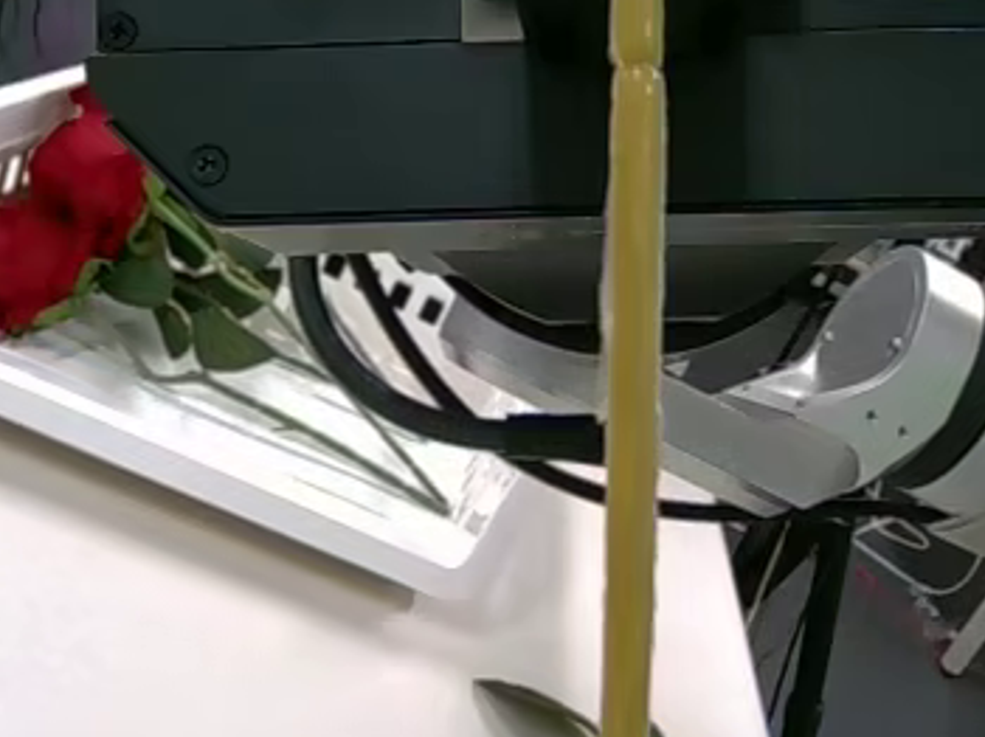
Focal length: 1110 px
If a robot misplaced the leaf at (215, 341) onto the red rose at (9, 268)'s location, which direction in the image fixes it, right or left? -> Right
Suppose the camera were aimed squarely at the leaf. Which way, right or left, should it pan to center the red rose at (9, 268)? -> Left
